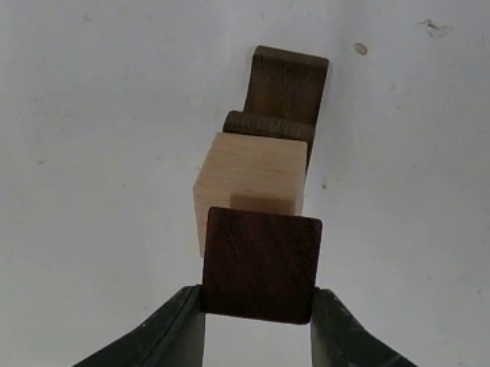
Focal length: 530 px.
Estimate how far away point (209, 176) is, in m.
0.156
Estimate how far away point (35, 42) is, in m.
0.224
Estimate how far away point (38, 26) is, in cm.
21.8
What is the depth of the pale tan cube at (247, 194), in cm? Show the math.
Real span ≈ 3.1 cm
Opposite edges: (193, 192), (301, 196)
Apparent span = √((301 - 193)² + (196 - 192)²) = 108 px
Depth = focal length · real span / apparent span = 530 · 3.1 / 108 = 15.2 cm
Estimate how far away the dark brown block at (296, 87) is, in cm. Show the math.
Real span ≈ 2.8 cm
Opposite edges: (251, 79), (322, 92)
Apparent span = √((322 - 251)² + (92 - 79)²) = 72 px
Depth = focal length · real span / apparent span = 530 · 2.8 / 72 = 20.6 cm
